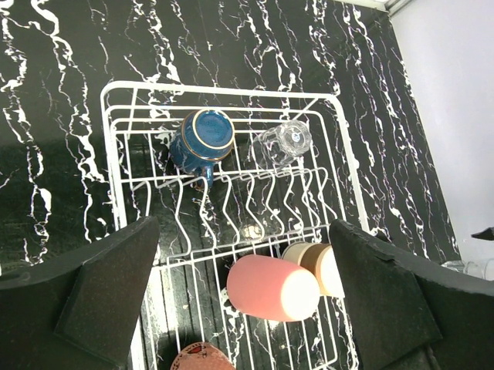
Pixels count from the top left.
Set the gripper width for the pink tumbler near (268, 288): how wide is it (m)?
Looks like 0.065 meters.
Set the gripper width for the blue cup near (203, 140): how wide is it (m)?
Looks like 0.061 meters.
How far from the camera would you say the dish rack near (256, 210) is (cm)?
Looks like 46.0 centimeters.
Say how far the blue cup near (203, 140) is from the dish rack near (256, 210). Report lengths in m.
0.171 meters
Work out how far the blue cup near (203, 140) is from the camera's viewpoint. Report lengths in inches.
About 12.8 inches from the camera.
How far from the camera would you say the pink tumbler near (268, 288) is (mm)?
Somewhere near 320 millimeters.
